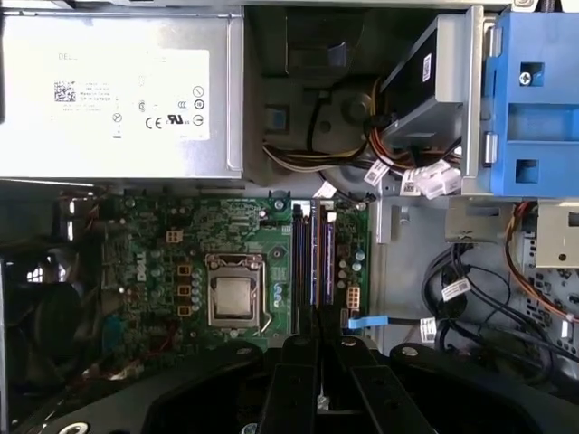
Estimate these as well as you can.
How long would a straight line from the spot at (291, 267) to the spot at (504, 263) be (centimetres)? 20 centimetres.
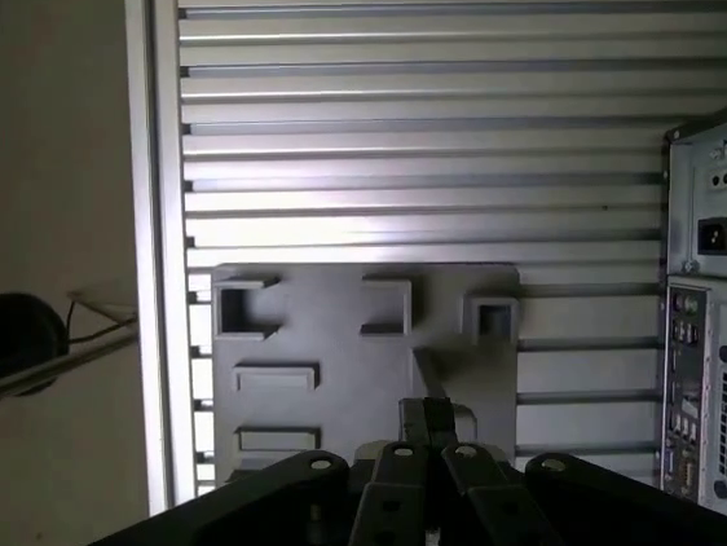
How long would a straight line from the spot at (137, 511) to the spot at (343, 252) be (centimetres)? 115 centimetres.
